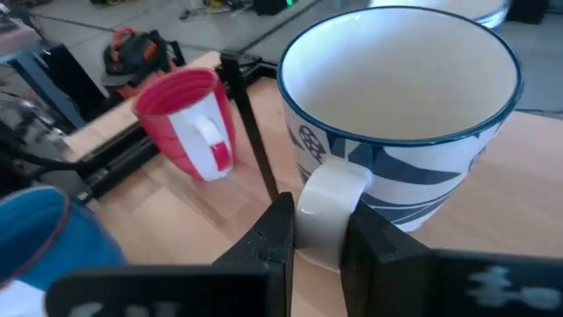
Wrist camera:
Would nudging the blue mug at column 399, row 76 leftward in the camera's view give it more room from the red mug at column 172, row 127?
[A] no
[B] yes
[A] no
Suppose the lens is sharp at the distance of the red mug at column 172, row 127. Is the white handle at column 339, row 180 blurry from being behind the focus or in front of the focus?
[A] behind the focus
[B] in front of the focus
[B] in front of the focus
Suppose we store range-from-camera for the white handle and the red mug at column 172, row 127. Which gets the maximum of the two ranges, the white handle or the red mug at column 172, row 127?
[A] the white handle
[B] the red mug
[B] the red mug
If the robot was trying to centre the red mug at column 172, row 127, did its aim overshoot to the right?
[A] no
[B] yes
[B] yes
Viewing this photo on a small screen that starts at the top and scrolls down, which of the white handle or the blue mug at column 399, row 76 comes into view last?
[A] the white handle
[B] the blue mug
[A] the white handle
